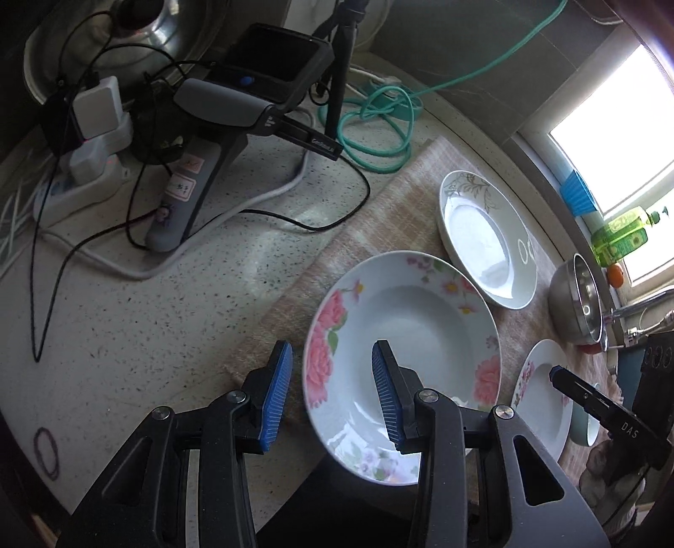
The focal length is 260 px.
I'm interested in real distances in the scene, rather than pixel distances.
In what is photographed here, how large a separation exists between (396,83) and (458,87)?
171 millimetres

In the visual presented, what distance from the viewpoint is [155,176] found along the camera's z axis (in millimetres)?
213

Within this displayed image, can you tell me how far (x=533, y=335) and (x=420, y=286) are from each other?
8.63 inches

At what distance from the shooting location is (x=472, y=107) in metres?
0.388

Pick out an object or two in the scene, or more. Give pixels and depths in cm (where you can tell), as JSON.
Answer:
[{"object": "speckled counter", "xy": [169, 316], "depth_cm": 17.9}, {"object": "steel bowl", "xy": [577, 299]}]

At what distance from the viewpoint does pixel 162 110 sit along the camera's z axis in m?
0.209

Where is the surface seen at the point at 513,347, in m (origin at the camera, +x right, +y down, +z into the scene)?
(0.219, 0.081, 0.249)

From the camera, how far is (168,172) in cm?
21.8

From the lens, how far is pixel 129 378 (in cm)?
14.9

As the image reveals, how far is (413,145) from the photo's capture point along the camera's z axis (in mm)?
364

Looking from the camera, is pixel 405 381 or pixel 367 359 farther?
pixel 367 359

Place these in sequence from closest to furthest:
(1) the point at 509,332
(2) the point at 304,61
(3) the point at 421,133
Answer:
(2) the point at 304,61, (1) the point at 509,332, (3) the point at 421,133

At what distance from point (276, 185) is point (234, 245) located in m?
0.082

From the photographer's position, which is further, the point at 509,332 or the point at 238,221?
the point at 509,332

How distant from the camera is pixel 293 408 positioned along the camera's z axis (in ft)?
0.539

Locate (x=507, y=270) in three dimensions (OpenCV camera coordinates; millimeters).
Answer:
(229, -12, 282)

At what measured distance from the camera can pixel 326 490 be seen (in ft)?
0.536

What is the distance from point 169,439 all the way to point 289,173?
0.266m
